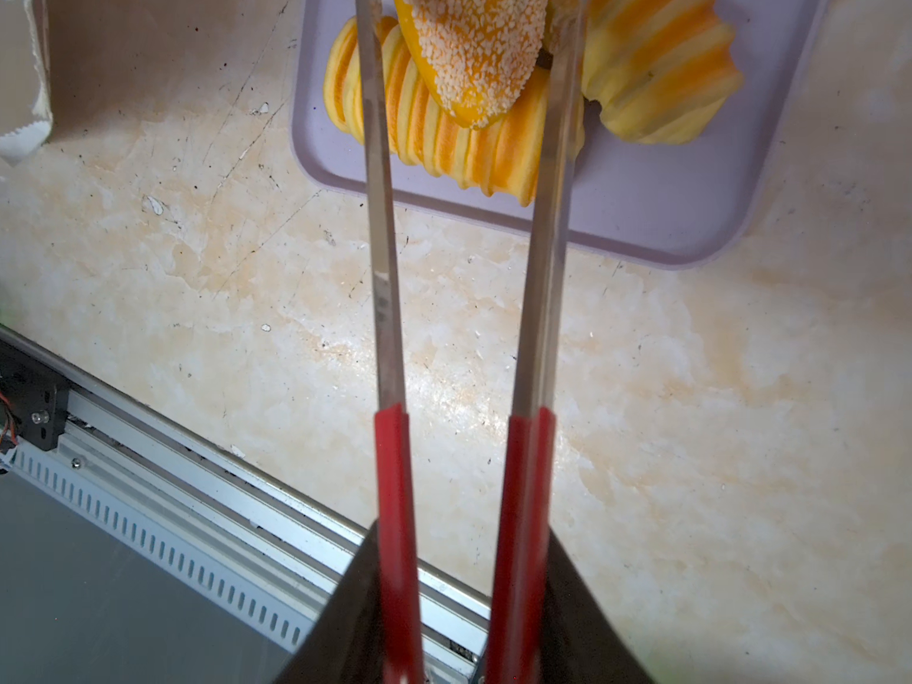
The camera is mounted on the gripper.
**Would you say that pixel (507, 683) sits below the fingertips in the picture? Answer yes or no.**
Yes

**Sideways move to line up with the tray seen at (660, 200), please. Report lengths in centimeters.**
Right: 11.1 cm

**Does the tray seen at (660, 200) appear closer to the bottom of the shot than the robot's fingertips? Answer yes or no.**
No

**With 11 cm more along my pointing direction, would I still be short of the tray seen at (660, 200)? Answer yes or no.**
Yes

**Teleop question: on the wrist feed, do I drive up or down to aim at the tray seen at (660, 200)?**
Up

